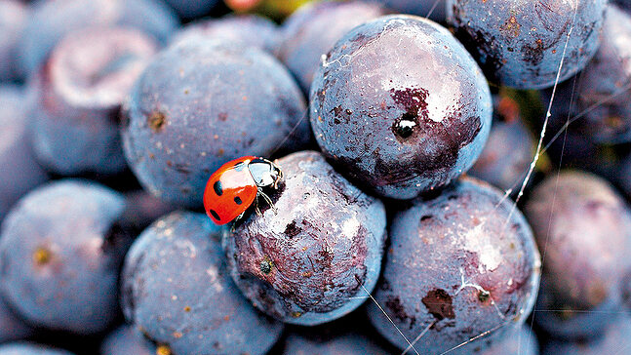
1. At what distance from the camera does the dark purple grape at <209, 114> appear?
3.6 inches from the camera.
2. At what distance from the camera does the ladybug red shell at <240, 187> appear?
3.3 inches from the camera.
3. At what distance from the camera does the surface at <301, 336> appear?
3.8 inches from the camera.
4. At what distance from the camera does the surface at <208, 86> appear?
3.6 inches from the camera.
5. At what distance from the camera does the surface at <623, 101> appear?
3.8 inches from the camera.
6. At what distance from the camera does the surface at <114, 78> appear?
4.3 inches from the camera.
